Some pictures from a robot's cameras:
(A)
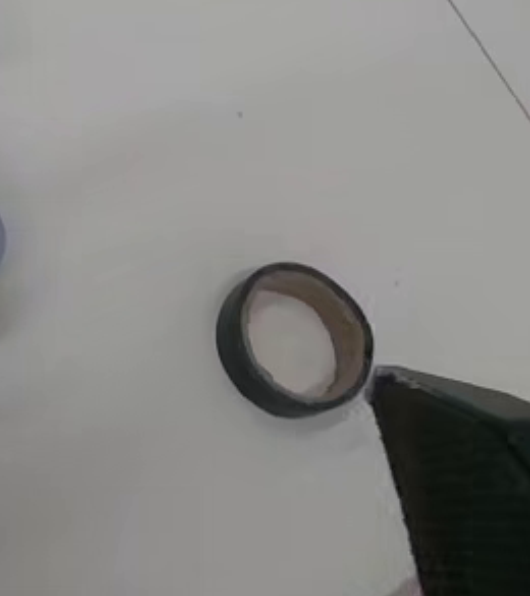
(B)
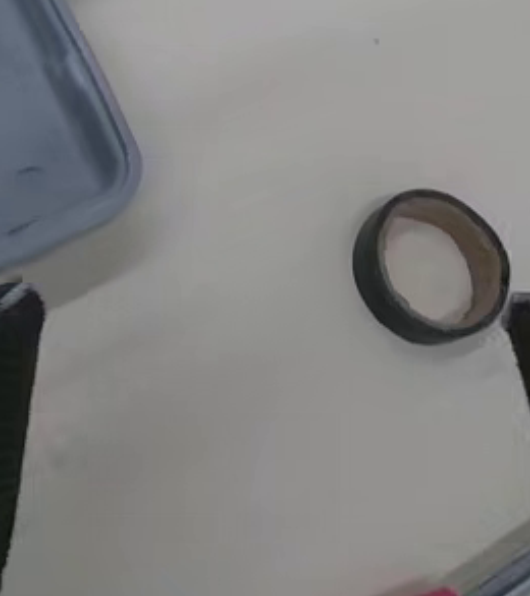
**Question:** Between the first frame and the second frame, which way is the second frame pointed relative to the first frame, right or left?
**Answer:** left

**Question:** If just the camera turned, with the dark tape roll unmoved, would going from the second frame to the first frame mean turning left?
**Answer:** no

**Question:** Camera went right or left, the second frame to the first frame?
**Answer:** right

